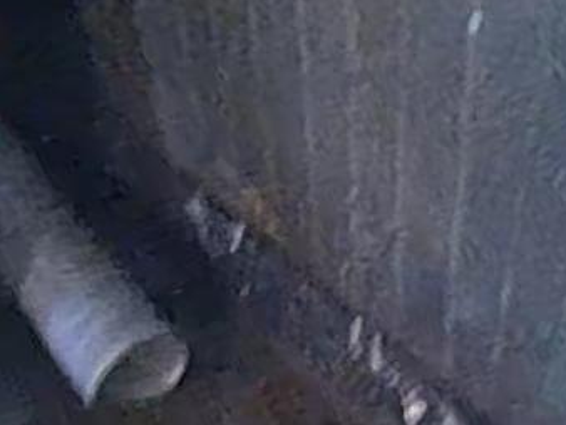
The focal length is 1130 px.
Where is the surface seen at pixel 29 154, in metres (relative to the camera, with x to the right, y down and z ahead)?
(-0.170, -0.038, 0.776)

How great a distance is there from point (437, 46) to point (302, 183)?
0.572 ft

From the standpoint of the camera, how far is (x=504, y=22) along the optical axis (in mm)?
393

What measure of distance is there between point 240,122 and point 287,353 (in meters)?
0.164

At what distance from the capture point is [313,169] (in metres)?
0.575

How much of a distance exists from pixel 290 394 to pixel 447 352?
0.151 metres

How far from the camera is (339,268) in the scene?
24.08 inches

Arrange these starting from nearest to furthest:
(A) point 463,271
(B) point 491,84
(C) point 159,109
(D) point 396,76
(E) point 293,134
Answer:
1. (B) point 491,84
2. (D) point 396,76
3. (A) point 463,271
4. (E) point 293,134
5. (C) point 159,109

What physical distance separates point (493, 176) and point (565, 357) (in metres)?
0.093

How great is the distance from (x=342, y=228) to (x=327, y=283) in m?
0.056

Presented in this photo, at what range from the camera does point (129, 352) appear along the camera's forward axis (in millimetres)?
700

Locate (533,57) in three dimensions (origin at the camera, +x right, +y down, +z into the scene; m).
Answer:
(0.087, -0.054, 0.392)

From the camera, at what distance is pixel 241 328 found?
0.707 m

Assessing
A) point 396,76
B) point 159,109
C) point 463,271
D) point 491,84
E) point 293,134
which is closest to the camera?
point 491,84

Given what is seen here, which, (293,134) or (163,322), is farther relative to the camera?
(163,322)

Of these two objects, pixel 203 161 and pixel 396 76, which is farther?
pixel 203 161

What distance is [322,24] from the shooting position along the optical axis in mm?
489

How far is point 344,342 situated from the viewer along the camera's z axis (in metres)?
0.642

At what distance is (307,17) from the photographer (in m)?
0.494

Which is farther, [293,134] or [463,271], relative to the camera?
[293,134]

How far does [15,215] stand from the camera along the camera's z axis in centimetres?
75.0

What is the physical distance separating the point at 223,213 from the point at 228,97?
0.327 feet

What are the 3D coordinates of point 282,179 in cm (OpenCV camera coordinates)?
(0.0, -1.7, 60.9)
